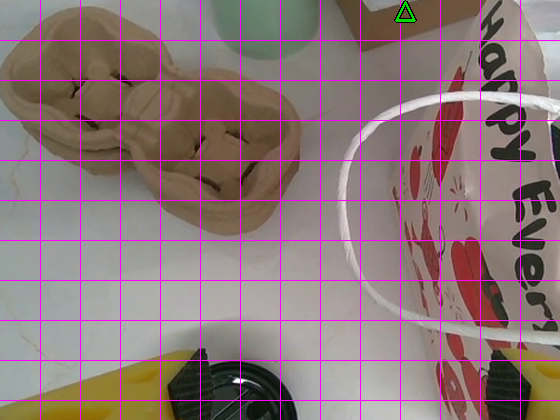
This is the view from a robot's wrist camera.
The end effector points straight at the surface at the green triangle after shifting 57 mm to the right and 38 mm up.
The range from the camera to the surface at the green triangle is 439 mm.
